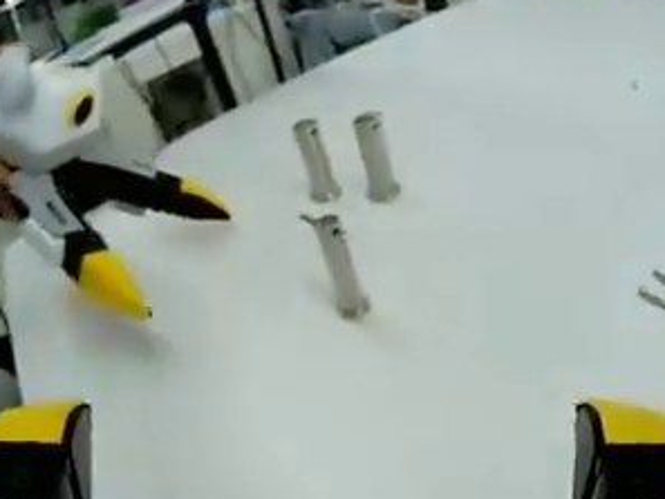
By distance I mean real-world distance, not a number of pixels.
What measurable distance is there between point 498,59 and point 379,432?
50.9 centimetres

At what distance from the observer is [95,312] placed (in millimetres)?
331

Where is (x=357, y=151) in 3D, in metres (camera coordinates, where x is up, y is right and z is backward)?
(0.091, 0.023, -0.434)

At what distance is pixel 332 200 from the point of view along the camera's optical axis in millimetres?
373

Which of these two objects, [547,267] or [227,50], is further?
[227,50]

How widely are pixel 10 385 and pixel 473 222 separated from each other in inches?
13.80

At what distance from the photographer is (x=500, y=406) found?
0.194m

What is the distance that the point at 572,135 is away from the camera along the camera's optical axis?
0.357 m

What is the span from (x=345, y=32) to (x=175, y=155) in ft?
5.666

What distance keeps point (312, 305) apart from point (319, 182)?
120mm

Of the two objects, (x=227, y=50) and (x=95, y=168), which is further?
(x=227, y=50)

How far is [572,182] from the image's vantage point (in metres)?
0.305

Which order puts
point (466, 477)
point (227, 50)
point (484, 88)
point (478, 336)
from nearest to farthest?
point (466, 477), point (478, 336), point (484, 88), point (227, 50)

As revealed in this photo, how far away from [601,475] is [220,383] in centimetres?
19.5

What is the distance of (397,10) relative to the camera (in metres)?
2.010

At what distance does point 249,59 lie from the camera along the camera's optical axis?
6.532ft

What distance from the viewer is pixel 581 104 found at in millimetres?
396

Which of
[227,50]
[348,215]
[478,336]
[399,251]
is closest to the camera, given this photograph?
[478,336]

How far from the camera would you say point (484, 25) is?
699mm

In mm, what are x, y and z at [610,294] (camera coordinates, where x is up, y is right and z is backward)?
(-27, 146, -221)

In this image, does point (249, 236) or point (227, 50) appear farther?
point (227, 50)

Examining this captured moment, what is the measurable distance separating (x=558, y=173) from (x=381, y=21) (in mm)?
1941

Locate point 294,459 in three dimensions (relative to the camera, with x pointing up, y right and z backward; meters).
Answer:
(-0.096, -0.016, -0.200)
